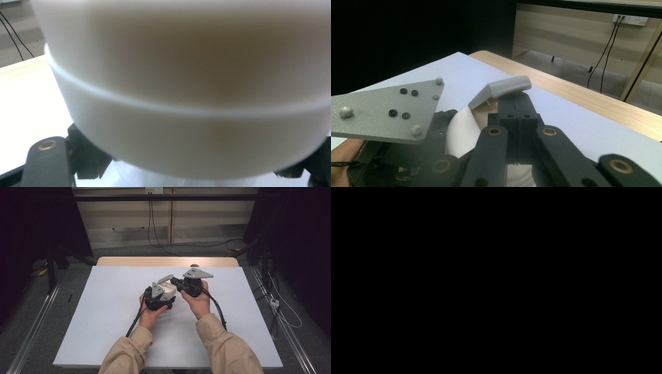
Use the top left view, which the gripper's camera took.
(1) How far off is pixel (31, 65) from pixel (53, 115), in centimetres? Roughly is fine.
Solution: 18
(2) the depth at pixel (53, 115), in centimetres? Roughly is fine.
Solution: 17
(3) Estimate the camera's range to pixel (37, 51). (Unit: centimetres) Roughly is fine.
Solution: 112
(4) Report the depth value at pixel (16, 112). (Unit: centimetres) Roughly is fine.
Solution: 18
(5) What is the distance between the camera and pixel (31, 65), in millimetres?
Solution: 286
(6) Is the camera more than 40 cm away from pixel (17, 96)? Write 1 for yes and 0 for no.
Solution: 0
